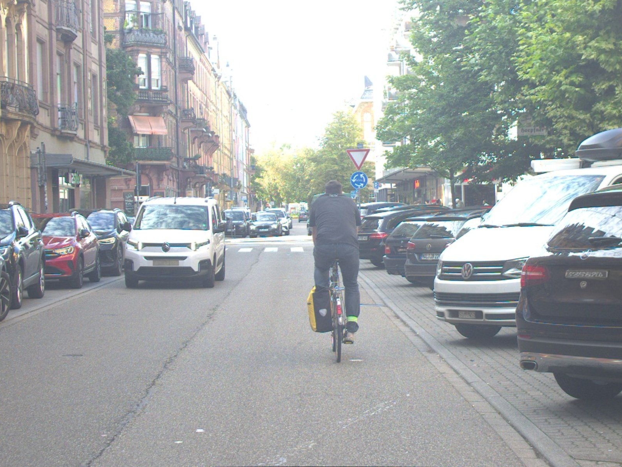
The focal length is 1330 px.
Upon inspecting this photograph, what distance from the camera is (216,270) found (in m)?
26.3

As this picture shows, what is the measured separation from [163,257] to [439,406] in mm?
16429

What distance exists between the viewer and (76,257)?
1021 inches

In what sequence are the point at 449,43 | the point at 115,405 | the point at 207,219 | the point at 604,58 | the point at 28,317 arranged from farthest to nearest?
the point at 449,43 > the point at 604,58 > the point at 207,219 > the point at 28,317 > the point at 115,405

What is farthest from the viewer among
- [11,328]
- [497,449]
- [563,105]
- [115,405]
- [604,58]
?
[563,105]

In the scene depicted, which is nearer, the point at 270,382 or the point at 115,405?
the point at 115,405

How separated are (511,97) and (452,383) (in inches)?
1088

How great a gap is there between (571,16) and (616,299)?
25.2 meters

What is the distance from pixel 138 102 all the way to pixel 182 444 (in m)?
65.2

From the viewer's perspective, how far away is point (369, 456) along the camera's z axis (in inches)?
326

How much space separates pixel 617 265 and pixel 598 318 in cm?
39

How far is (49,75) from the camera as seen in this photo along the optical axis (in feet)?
137

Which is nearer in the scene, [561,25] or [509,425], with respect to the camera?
[509,425]

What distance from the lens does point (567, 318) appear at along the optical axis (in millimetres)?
9158

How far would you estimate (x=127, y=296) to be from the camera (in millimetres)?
23866

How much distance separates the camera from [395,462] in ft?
26.8

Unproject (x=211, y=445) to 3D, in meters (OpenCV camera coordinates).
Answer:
(-0.65, 1.38, 8.72)

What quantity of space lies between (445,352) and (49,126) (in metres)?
28.9

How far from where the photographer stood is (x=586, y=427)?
30.2ft

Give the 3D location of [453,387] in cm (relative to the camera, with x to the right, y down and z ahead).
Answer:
(124, 132, 1154)

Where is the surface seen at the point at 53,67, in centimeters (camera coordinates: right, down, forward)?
(-856, -550, 4432)

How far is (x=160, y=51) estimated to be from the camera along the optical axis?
3106 inches

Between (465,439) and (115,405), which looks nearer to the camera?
(465,439)
